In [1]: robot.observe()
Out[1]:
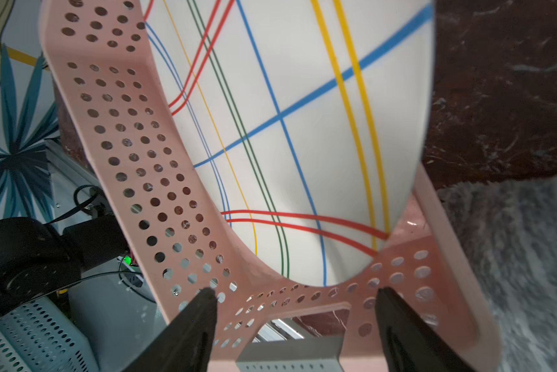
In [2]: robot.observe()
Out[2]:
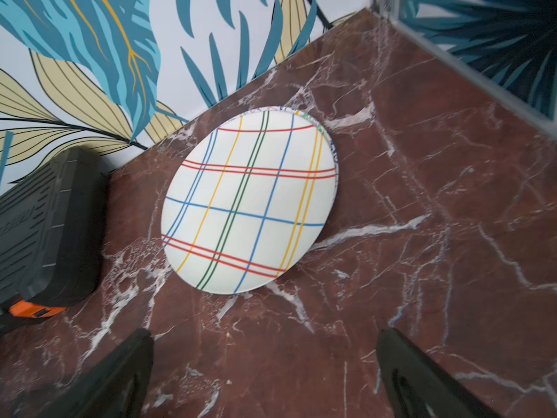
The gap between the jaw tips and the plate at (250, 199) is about 22.9 centimeters.
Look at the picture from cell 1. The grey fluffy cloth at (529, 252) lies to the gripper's right.
